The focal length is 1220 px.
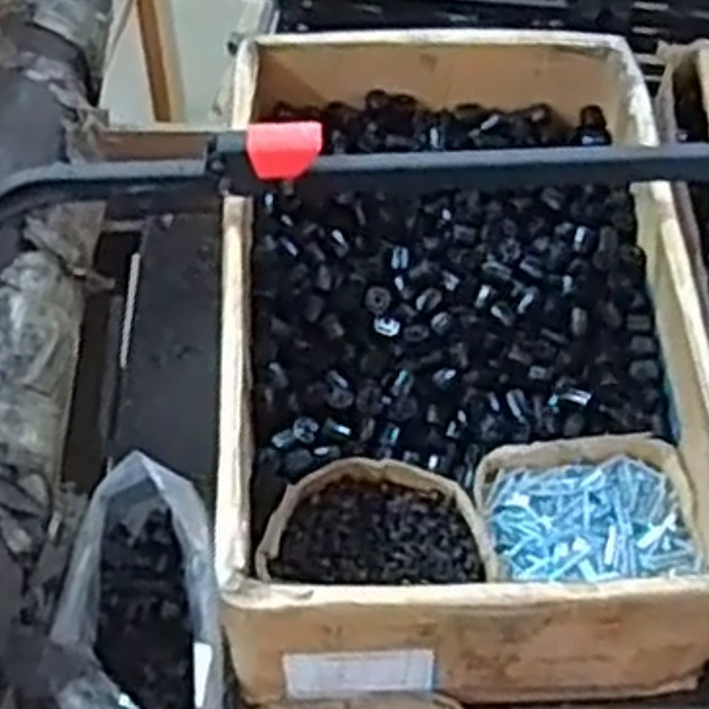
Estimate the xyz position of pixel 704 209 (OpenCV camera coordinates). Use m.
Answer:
(0.304, -0.126, 1.053)

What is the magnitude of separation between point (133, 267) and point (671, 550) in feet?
1.882

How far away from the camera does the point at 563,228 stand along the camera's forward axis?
1043 mm

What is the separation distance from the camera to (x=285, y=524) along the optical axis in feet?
2.981

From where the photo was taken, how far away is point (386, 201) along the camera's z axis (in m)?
1.067

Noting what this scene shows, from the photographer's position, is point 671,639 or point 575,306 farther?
point 575,306

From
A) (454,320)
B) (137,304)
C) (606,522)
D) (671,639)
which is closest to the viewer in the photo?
(671,639)

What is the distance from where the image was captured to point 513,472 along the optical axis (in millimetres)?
940

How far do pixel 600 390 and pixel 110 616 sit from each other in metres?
0.414

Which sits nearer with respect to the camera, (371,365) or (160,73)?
(371,365)

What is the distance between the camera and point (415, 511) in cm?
92.5

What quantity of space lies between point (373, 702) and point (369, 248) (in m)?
0.374

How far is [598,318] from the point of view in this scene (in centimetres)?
101.0

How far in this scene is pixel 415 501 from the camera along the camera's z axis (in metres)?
0.927

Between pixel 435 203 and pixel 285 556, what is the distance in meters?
0.345

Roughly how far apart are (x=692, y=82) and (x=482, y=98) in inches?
7.79

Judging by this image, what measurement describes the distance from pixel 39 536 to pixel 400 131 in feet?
1.615

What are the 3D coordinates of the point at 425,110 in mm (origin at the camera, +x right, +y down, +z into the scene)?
(66, -225, 1115)

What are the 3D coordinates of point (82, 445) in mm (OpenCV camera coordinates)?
(-250, 82, 1143)

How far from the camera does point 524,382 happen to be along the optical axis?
1.001m

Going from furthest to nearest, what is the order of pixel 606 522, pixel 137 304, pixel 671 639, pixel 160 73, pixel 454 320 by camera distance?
pixel 160 73
pixel 137 304
pixel 454 320
pixel 606 522
pixel 671 639

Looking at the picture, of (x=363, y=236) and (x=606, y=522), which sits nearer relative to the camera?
(x=606, y=522)

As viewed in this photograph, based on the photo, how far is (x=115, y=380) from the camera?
1.156m
